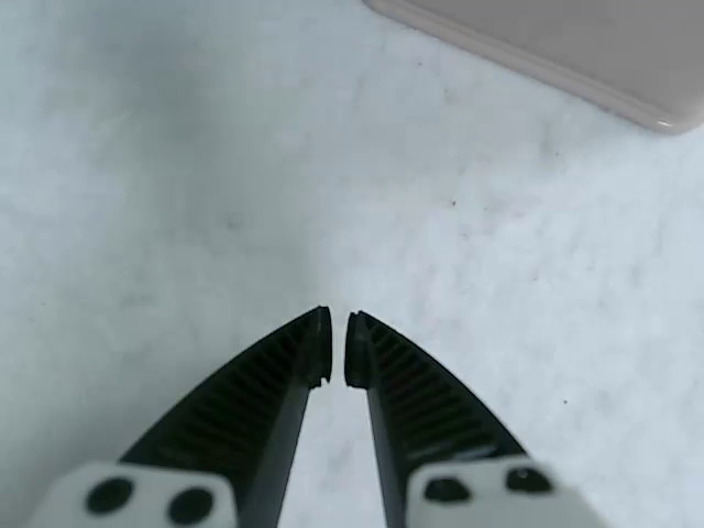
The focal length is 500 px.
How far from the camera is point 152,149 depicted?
0.189 meters

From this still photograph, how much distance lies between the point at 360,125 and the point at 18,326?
0.469 feet

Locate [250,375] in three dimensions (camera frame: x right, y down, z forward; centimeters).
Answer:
(-2.0, 2.5, 10.6)

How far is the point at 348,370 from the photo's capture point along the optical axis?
127mm

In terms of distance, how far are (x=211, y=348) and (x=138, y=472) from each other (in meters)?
0.102

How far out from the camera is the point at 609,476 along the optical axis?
16.5cm

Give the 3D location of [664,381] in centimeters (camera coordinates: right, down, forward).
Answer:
(10.8, 4.2, 17.0)

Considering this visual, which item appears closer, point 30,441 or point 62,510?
point 62,510

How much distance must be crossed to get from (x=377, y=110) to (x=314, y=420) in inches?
4.54

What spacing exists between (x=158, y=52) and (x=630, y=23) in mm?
165

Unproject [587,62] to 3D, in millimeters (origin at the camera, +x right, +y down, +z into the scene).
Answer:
(84, -68, 175)

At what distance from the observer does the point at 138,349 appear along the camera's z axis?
17.6 centimetres

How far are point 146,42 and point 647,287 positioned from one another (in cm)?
20.8

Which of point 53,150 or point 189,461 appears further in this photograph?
point 53,150

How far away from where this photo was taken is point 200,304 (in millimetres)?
178

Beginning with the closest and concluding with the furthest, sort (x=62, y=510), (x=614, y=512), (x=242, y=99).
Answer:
(x=62, y=510) → (x=614, y=512) → (x=242, y=99)

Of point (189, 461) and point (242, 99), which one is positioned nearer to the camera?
point (189, 461)

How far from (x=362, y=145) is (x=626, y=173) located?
97mm

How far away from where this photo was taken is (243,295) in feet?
0.586

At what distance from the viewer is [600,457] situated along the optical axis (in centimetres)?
16.7

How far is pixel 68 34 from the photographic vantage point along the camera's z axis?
0.656 ft

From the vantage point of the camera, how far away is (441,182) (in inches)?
7.25

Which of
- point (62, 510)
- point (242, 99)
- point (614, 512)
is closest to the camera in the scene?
point (62, 510)
